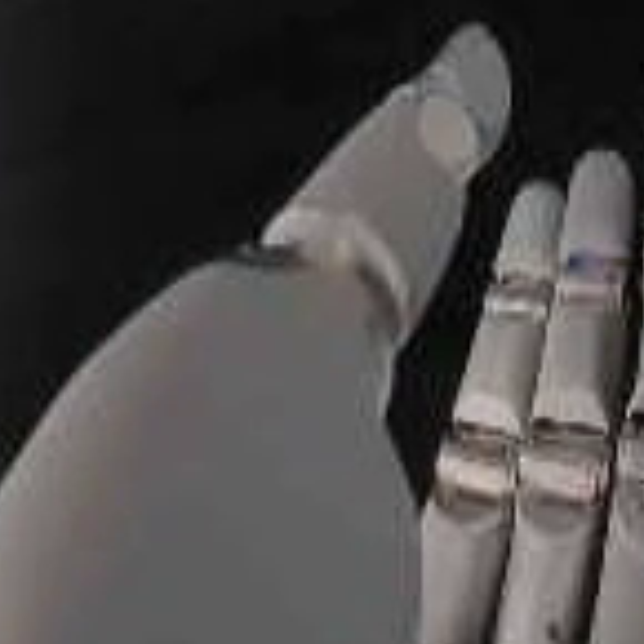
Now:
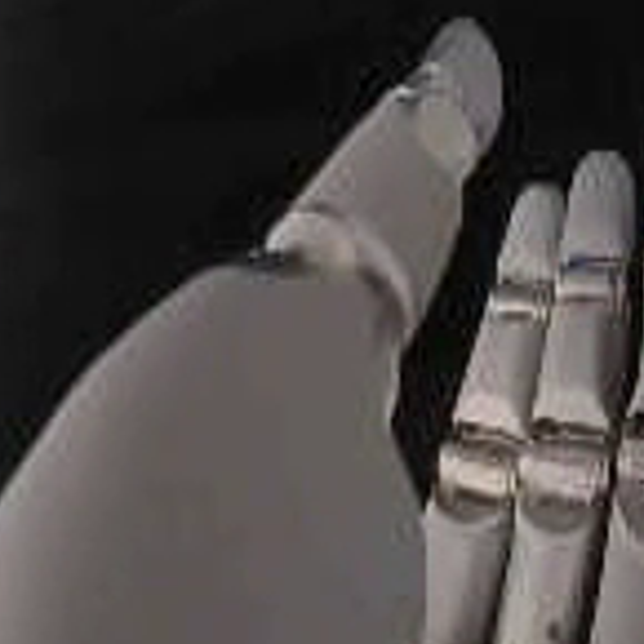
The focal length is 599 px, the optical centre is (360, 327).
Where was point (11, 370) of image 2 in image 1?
[16, 363]
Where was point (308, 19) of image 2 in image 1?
[309, 7]
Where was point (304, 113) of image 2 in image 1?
[306, 99]
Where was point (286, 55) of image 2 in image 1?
[287, 43]
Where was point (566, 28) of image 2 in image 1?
[565, 10]
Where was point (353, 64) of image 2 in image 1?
[354, 50]
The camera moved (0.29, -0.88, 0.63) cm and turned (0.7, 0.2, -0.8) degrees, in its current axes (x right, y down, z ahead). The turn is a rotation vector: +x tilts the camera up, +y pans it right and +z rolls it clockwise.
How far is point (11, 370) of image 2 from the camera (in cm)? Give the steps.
Same point in image 1: (16, 363)
Lens distortion: too large to triangulate
Estimated depth ≈ 101.3 cm
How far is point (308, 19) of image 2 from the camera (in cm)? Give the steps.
Same point in image 1: (309, 7)
Lens distortion: too large to triangulate
Estimated depth ≈ 82.9 cm
